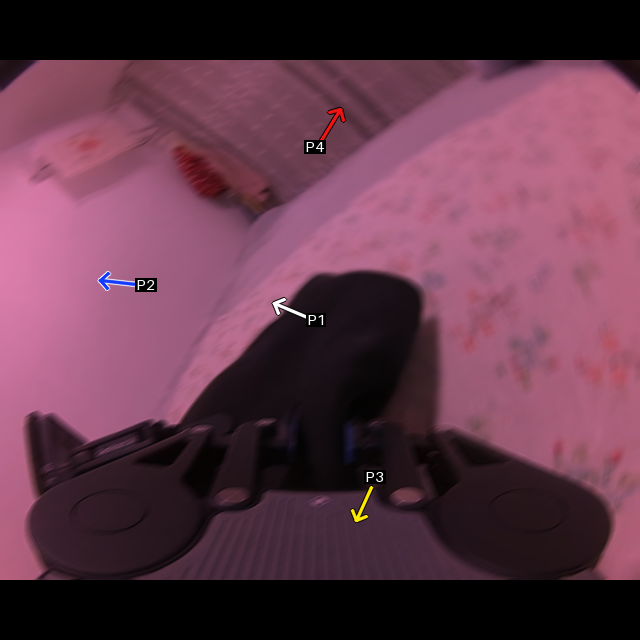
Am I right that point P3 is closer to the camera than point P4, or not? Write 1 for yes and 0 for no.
1

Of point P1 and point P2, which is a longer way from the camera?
Point P2

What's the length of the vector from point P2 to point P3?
1.79 meters

